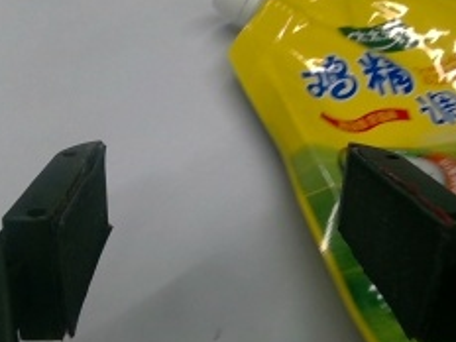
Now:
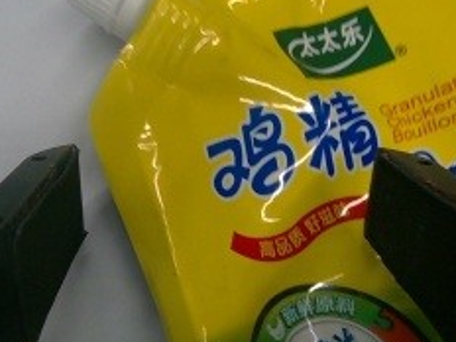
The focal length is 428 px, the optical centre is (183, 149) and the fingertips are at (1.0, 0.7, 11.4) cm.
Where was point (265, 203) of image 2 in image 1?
[340, 103]
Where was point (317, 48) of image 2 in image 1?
[367, 38]
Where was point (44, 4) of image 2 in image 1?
[190, 16]
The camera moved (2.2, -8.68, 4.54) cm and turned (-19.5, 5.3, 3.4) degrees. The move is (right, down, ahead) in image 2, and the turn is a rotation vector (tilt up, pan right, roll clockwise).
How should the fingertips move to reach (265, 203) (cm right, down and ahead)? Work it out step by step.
In image 1: (340, 103)
Lens distortion: small
Without the rotation = (340, 103) rotated by (19.5, -5.3, -3.4) degrees = (302, -62)
Parallax in y = -62 - 203 = -265 px
Pixels from centre = -62 - 149 = -211 px
Depth = (focal length * move down - pixels from centre * move ahead) / parallax = (428 * (-8.68) - (-211) * 4.54) / (-265) = (-3715.04 - (-957.94)) / (-265) = -2757.1 / (-265) = 10.4 cm
Right of the camera = (x - centre x) * depth / focal length = (265 - 183) * 10.4 / 428 = 2.0 cm
Down from the camera = (y - centre y) * depth / focal length = (203 - 149) * 10.4 / 428 = 1.3 cm
Offset = (right, down, depth) - fingertips = (2.0, 1.3, 10.4) - (1.0, 0.7, 11.4) = (1.0, 0.6, -1.0) cm
Between the fingers? yes
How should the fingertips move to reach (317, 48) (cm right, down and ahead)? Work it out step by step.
In image 1: (367, 38)
Lens distortion: small
Without the rotation = (367, 38) rotated by (19.5, -5.3, -3.4) degrees = (336, -144)
Parallax in y = -144 - 48 = -192 px
Pixels from centre = -144 - 149 = -293 px
Depth = (focal length * move down - pixels from centre * move ahead) / parallax = (428 * (-8.68) - (-293) * 4.54) / (-192) = (-3715.04 - (-1330.22)) / (-192) = -2384.82 / (-192) = 12.4 cm
Right of the camera = (x - centre x) * depth / focal length = (317 - 183) * 12.4 / 428 = 3.9 cm
Down from the camera = (y - centre y) * depth / focal length = (48 - 149) * 12.4 / 428 = -2.9 cm
Offset = (right, down, depth) - fingertips = (3.9, -2.9, 12.4) - (1.0, 0.7, 11.4) = (2.9, -3.6, 1.0) cm
Between the fingers? no
